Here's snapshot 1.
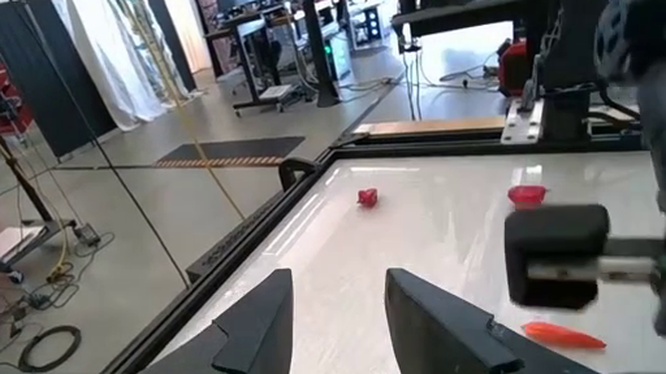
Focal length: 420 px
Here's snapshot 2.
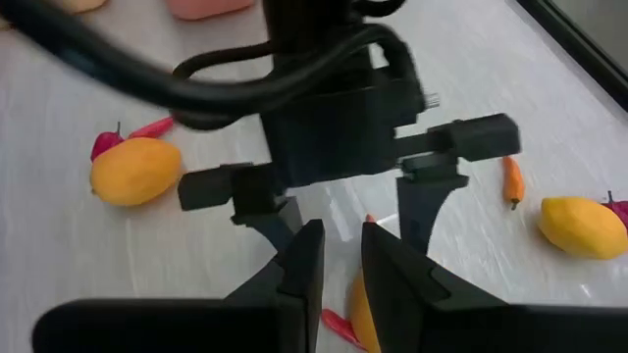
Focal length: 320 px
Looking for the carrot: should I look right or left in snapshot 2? right
